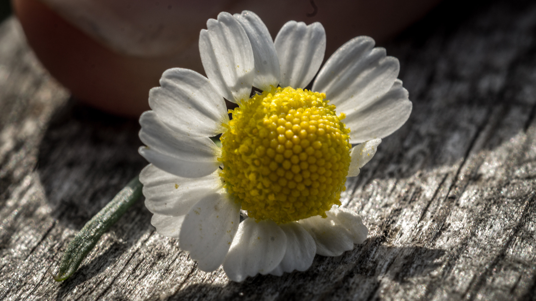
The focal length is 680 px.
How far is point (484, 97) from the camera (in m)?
0.060
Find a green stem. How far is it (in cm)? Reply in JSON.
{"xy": [97, 228], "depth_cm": 4.5}
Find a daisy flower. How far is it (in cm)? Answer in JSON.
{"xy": [266, 143], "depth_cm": 4.0}
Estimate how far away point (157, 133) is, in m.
0.039
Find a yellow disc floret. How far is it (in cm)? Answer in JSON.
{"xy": [285, 155], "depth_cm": 4.0}
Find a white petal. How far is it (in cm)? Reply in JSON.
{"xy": [228, 57], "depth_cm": 4.2}
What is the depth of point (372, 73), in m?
0.045
